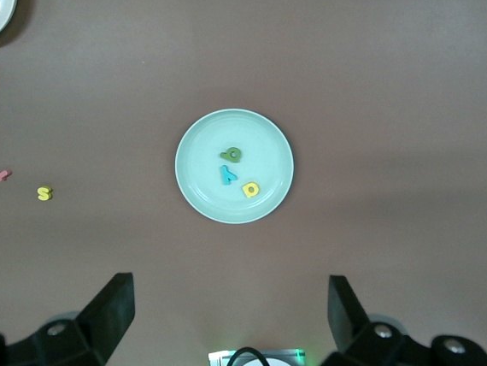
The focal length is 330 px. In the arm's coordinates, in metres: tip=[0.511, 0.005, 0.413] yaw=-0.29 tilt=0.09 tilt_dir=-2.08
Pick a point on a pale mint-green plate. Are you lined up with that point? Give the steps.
Pale mint-green plate: pixel (266, 162)
Going straight down, the gripper lands at: (251, 147)
Gap right in the image ≈ 0.025 m
Gap up in the image ≈ -0.027 m
Image right, in the arm's axes = (cos(yaw), sin(yaw)) = (cos(-0.29), sin(-0.29)) = (0.958, -0.286)
Image up, in the arm's axes = (-sin(yaw), cos(yaw)) = (0.286, 0.958)
Move = gap right * image right + gap up * image up = 0.025 * (0.958, -0.286) + (-0.027) * (0.286, 0.958) = (0.016, -0.033) m
Target = tip + move = (0.511, 0.005) + (0.016, -0.033) = (0.527, -0.028) m
Length of the move = sqrt(0.016^2 + (-0.033)^2) = 0.037 m
Lined up (within 0.02 m)? 0.037 >= 0.02, so no
